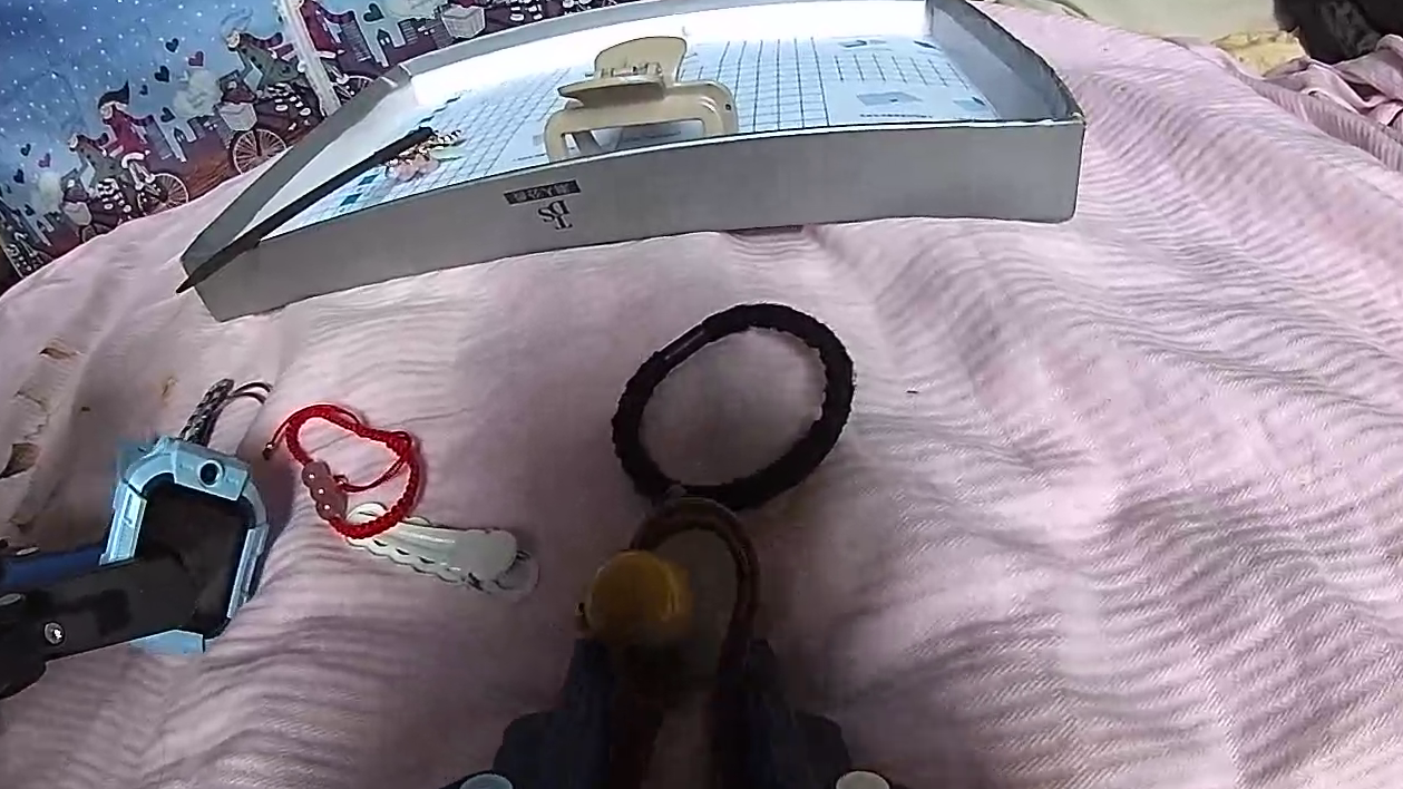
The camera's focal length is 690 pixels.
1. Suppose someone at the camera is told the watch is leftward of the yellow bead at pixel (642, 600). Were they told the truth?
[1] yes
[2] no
1
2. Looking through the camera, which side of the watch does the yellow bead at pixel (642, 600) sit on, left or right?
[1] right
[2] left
1
